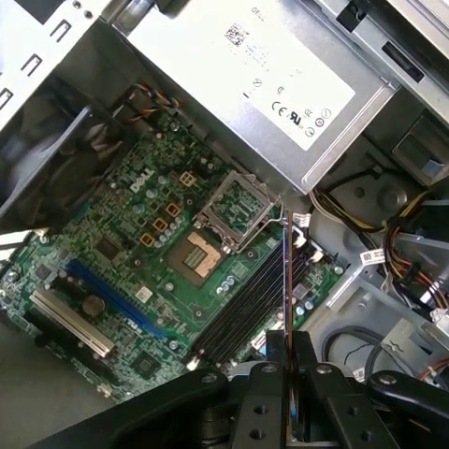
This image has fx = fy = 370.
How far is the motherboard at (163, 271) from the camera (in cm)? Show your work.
True size ≈ 24.5 cm
Edge pixels: (84, 377), (239, 172)
Size in pixels = √((239 - 84)² + (377 - 172)²) = 257 px
Distance from the camera = focal length · true size / size in pixels = 370 · 24.5 / 257 = 35.3 cm
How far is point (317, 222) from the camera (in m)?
0.358
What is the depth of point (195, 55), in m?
0.198
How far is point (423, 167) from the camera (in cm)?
21.0
